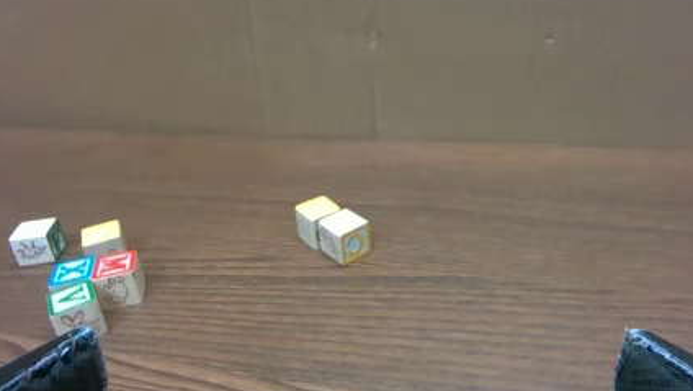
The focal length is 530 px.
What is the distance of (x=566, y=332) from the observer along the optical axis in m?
0.347

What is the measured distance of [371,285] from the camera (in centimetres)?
40.7

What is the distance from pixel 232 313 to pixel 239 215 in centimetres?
14.3

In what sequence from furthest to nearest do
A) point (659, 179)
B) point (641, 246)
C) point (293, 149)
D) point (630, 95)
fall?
point (293, 149), point (630, 95), point (659, 179), point (641, 246)

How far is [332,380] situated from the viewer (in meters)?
0.332

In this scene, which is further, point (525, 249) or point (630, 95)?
point (630, 95)

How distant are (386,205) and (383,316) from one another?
0.153 m

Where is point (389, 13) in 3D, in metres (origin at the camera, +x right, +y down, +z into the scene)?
(0.049, -0.204, 0.583)

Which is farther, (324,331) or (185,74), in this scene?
(185,74)

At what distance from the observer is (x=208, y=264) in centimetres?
45.1

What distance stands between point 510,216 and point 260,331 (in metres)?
0.239

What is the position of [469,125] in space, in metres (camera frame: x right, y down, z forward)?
(0.145, -0.083, 0.617)

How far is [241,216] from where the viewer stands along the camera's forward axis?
515 millimetres

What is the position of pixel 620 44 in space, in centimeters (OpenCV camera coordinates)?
(28.3, -15.5, 53.2)

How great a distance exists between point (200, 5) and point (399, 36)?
0.252 m

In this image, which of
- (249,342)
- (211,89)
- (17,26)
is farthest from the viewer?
(17,26)

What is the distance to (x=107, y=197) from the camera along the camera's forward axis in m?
0.577

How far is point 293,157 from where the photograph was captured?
62.5 cm

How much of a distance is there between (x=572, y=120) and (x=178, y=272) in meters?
0.439

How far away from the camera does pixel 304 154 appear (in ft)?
2.071

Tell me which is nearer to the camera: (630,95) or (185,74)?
(630,95)

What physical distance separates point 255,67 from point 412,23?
0.678 feet

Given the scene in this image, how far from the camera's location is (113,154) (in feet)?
2.246
